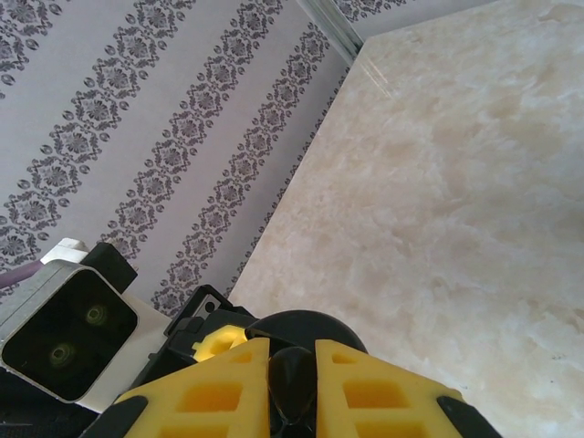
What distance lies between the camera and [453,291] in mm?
391

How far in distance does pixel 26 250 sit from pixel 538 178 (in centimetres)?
69.2

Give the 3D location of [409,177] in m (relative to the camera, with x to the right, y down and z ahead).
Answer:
(0.165, -0.064, 0.506)

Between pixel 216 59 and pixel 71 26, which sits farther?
pixel 216 59

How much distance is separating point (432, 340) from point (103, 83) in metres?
0.59

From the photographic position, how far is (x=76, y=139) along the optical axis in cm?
54.9

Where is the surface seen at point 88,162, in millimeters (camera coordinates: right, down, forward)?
(-323, -95, 564)

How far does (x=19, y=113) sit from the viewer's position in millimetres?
503

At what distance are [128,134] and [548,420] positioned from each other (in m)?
0.64

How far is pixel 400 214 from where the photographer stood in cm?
48.8

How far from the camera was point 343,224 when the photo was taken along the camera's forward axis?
0.56m

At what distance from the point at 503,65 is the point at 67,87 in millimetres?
622

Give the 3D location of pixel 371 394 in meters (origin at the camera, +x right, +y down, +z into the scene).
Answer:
(0.016, 0.034, 0.071)

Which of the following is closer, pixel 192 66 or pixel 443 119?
pixel 443 119

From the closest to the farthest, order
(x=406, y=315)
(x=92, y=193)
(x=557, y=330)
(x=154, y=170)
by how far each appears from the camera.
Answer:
1. (x=557, y=330)
2. (x=406, y=315)
3. (x=92, y=193)
4. (x=154, y=170)

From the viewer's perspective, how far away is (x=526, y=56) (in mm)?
460

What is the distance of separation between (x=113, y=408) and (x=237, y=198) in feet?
2.22

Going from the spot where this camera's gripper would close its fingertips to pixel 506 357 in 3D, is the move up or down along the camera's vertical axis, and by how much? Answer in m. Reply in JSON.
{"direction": "down", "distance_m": 0.089}

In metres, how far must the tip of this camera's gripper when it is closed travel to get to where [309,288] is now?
0.46

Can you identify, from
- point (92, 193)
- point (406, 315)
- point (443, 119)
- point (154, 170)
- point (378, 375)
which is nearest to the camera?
point (378, 375)

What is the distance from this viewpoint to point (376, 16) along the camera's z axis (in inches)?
27.72

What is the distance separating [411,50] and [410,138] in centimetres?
20.2

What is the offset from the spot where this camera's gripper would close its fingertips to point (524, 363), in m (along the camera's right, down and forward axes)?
(0.207, 0.091, 0.225)

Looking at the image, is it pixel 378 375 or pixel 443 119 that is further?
pixel 443 119

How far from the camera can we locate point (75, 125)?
54.5 cm

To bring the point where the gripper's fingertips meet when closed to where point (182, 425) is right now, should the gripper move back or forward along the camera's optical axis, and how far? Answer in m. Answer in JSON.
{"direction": "back", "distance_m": 0.036}

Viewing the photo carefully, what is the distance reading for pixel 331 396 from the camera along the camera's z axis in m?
0.06
